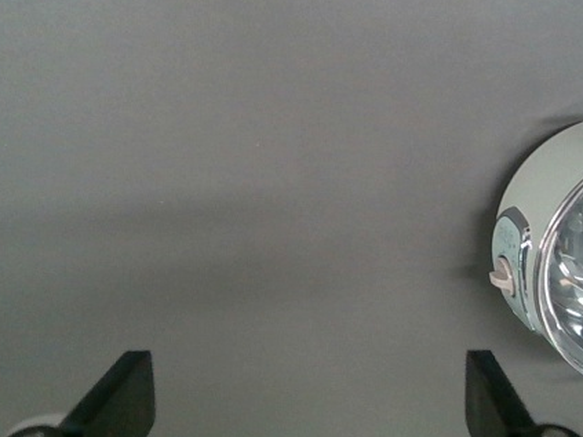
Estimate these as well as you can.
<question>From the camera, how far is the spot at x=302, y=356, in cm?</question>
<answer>~65 cm</answer>
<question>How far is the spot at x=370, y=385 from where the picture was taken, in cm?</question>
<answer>~65 cm</answer>
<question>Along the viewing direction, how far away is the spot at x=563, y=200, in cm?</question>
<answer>~44 cm</answer>
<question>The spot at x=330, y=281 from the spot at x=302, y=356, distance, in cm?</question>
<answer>~10 cm</answer>
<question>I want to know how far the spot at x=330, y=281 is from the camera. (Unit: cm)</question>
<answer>~61 cm</answer>
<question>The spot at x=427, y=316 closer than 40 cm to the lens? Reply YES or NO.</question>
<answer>NO</answer>
